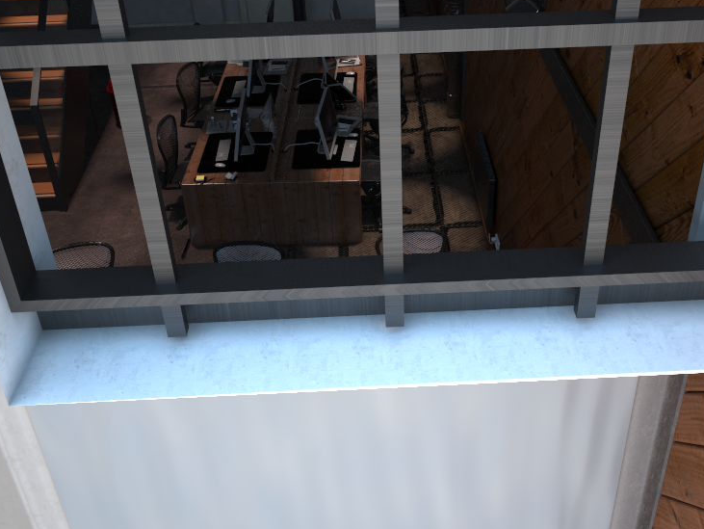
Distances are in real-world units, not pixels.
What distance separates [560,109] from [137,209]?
548cm

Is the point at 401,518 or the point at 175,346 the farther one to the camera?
the point at 401,518

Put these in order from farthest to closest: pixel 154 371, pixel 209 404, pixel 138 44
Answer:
pixel 209 404 → pixel 154 371 → pixel 138 44

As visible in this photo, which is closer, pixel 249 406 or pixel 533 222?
pixel 249 406

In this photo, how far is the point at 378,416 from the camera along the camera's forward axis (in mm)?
3506

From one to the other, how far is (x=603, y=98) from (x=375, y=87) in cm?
965

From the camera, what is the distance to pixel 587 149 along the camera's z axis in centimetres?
455

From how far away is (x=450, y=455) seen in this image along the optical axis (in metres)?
3.65

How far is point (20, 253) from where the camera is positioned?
2634 millimetres

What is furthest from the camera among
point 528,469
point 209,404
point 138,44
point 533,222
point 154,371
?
point 533,222

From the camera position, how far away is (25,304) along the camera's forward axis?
264 centimetres

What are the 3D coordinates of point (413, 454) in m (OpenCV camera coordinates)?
(0.26, 0.80, 3.64)

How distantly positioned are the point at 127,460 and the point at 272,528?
74cm

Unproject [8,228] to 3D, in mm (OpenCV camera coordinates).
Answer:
(-1005, -106, 2545)

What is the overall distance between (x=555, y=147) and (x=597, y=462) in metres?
2.49

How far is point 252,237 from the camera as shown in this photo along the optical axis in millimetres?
8719

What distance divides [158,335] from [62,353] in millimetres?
302

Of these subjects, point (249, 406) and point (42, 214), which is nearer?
point (249, 406)

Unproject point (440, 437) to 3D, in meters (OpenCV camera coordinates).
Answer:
(0.37, 0.72, 3.59)

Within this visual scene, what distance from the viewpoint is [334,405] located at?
3.46 meters

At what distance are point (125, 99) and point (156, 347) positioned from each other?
0.87 metres

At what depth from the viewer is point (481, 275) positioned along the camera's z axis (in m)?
2.62

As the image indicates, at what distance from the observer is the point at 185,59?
220 centimetres
